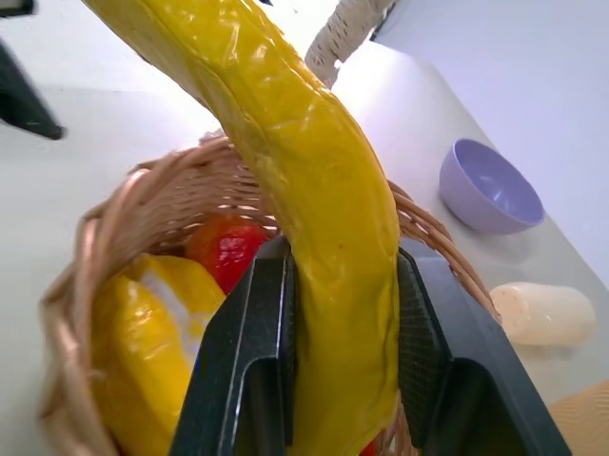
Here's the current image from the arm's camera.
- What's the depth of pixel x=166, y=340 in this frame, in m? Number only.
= 0.149
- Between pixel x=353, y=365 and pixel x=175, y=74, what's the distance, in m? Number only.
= 0.073
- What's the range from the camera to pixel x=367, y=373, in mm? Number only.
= 73
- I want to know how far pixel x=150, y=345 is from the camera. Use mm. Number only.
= 144
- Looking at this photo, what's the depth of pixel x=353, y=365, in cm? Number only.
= 7.3
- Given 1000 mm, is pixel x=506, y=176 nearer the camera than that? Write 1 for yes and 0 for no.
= 1
